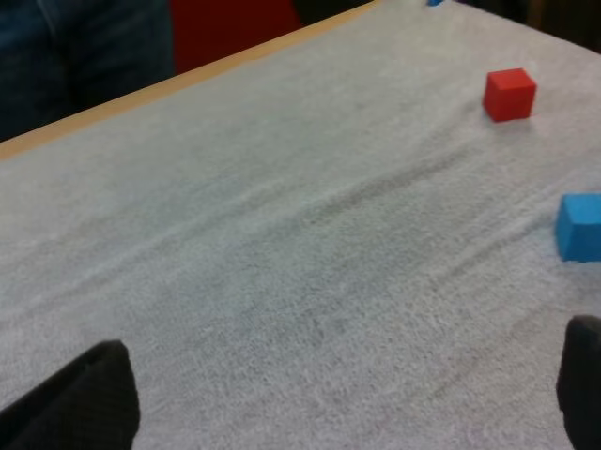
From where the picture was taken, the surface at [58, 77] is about 28.2 inches away.
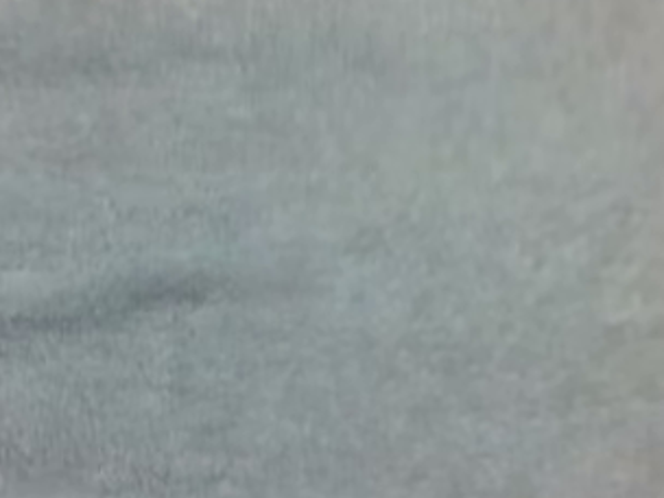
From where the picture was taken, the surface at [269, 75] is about 19.8 inches away.
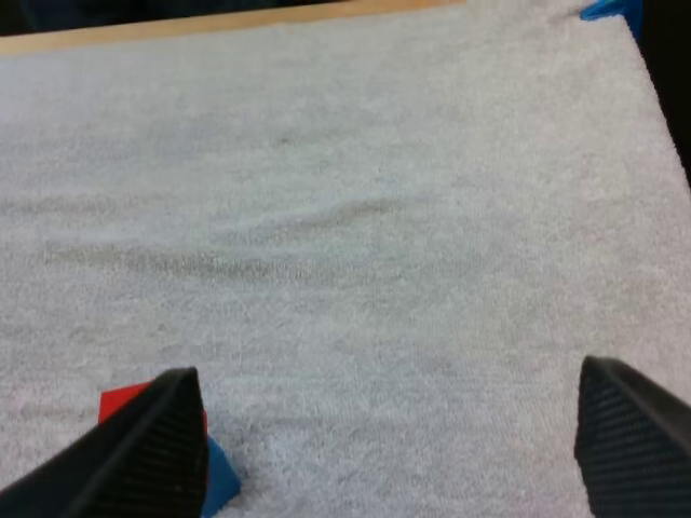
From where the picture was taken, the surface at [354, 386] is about 14.9 inches away.
